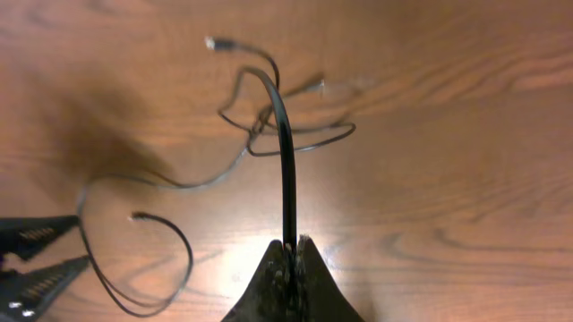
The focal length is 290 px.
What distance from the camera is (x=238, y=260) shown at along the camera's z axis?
45.7 centimetres

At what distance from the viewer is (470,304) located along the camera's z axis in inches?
16.46

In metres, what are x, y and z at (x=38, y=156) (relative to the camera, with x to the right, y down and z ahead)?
(-0.420, -0.005, 0.493)

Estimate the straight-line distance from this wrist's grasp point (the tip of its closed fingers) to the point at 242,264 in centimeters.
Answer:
39.0

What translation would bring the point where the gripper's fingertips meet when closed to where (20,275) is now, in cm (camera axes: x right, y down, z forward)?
(-25.7, 7.9, 18.7)

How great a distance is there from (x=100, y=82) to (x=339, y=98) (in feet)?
1.279

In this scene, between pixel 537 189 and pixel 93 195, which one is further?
pixel 93 195

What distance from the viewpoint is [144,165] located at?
18.54 inches

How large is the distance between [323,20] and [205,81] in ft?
0.666

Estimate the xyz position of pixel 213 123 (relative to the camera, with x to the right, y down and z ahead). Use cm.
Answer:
(-11.0, -5.6, 45.6)

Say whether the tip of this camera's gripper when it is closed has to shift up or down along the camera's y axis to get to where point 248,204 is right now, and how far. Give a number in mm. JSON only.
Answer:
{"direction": "down", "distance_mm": 35}

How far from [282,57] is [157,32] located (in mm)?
208

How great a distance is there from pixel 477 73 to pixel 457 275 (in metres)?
0.293

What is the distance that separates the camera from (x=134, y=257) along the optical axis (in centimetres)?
47.8

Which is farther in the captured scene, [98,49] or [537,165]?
[98,49]

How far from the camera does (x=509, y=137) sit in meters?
0.406

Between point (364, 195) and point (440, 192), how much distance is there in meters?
0.107

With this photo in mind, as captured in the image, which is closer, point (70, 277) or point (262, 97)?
point (70, 277)

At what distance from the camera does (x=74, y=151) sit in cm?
48.5

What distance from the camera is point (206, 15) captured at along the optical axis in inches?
17.80

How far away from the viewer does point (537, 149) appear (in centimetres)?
40.2

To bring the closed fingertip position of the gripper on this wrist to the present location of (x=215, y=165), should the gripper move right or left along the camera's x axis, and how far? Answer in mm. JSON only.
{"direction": "left", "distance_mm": 107}

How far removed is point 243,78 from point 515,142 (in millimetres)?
404

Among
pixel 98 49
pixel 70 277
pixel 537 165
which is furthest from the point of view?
pixel 98 49

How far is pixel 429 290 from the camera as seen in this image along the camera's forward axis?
42.4cm

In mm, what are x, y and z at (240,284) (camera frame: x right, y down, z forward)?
(-68, 198, 458)

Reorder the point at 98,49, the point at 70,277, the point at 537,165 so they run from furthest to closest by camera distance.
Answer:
the point at 98,49 → the point at 537,165 → the point at 70,277
